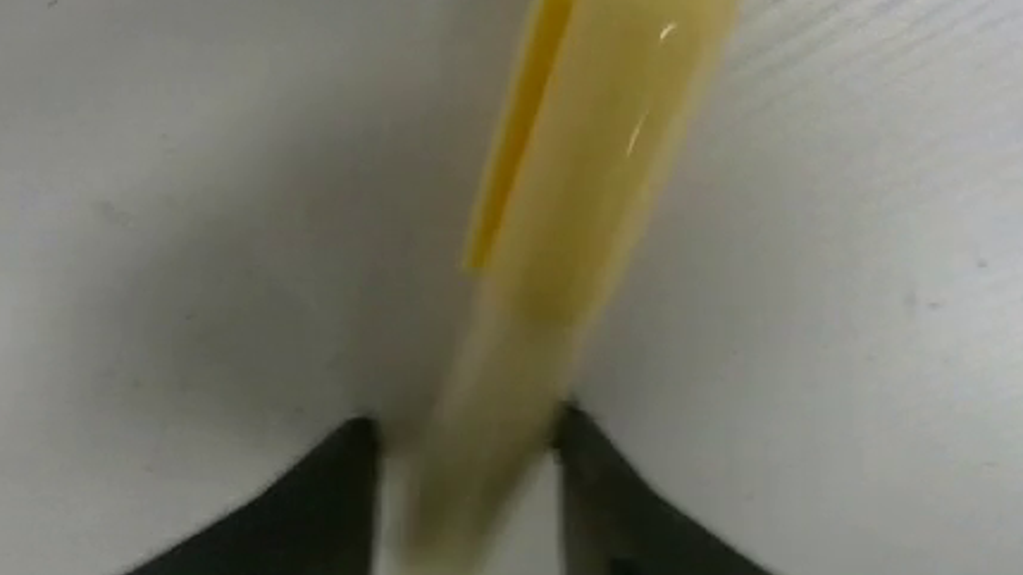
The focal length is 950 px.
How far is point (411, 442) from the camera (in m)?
0.151
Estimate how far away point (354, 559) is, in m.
0.125
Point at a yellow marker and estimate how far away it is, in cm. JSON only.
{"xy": [630, 20], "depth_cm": 9.5}
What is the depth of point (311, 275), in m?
0.131
